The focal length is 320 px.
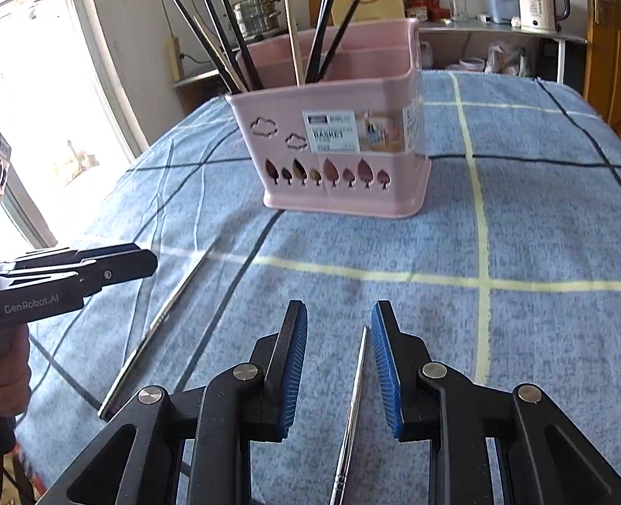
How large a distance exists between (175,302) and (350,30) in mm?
272

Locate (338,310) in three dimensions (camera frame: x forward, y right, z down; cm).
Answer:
(19.3, 1.7, 3.6)

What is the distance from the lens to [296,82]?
9.31 inches

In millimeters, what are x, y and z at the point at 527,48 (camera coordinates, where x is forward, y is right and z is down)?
(940, 953, -899)

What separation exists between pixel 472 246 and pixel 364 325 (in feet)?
0.307

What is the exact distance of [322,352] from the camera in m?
0.176

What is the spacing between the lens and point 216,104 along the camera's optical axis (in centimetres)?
62.1

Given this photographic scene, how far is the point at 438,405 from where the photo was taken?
6.7 cm

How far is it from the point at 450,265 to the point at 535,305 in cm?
6.3

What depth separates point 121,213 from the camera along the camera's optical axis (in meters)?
0.371

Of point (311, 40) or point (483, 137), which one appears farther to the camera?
point (483, 137)

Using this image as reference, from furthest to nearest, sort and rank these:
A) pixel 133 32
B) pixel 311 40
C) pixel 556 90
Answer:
pixel 133 32
pixel 556 90
pixel 311 40

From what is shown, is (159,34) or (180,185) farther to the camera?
(159,34)

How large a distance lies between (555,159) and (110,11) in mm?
1614

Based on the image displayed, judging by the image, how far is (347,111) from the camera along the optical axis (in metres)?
0.194

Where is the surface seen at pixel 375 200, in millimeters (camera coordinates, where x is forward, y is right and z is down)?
(241, 50, -40)

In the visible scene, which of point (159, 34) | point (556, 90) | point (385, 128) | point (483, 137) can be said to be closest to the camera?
point (385, 128)

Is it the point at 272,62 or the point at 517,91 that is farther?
the point at 517,91

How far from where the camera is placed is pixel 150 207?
0.356 m

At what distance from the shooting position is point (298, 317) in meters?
0.110

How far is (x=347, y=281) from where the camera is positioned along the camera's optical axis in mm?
207

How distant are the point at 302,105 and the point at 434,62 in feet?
4.716

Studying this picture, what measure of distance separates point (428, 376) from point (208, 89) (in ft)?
5.616
